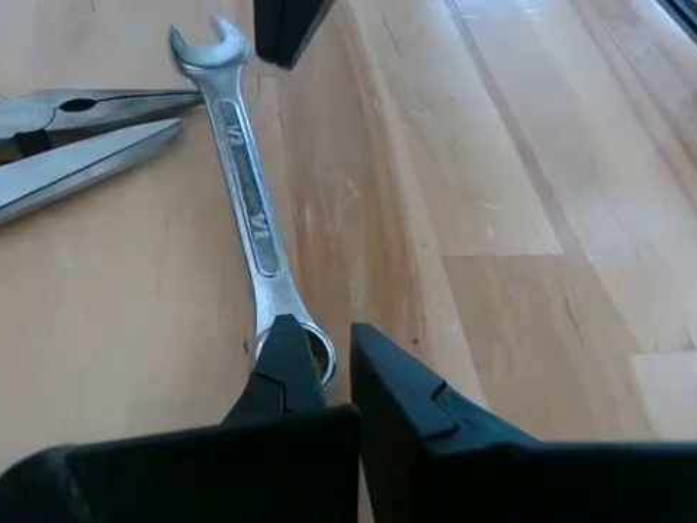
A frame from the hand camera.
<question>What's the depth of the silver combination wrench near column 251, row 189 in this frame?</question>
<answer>11.9 cm</answer>
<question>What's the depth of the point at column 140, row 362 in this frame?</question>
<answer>9.5 cm</answer>
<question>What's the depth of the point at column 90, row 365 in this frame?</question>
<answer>9.3 cm</answer>
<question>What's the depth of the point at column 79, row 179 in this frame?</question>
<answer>11.1 cm</answer>
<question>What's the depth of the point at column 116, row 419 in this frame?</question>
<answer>9.0 cm</answer>
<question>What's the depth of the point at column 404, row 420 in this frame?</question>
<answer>6.5 cm</answer>
